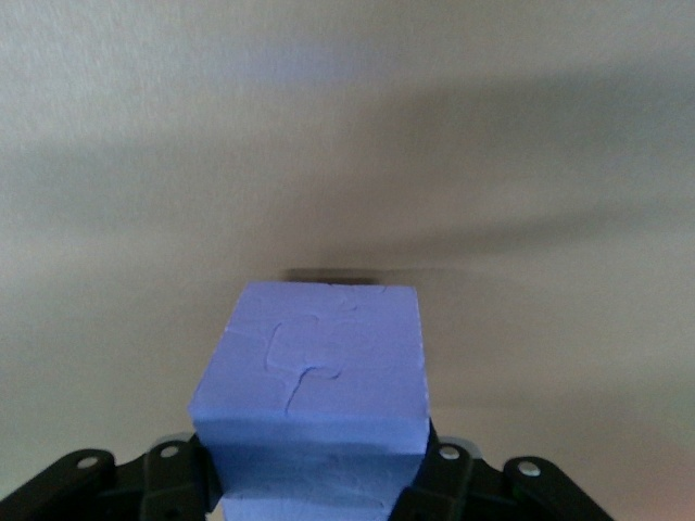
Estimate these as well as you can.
[request] Estimate the camera's range to the purple block at (315,380). Measure in millimeters. Return JSON.
[reply] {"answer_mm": 112}
[request] The spot at (365,416) or the spot at (95,135): which one is nearer the camera? Return JSON.
[reply] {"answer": "spot at (365,416)"}
[request] Say the depth of the spot at (303,386). Measure in millimeters. Return JSON.
[reply] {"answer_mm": 110}
[request] how far apart the spot at (434,243) and the purple block at (315,380)
Measure in millimeters. Return JSON.
[reply] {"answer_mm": 77}
[request] what is distance of the spot at (474,71) to the camera
Measure in millimeters. Return JSON.
[reply] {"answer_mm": 138}
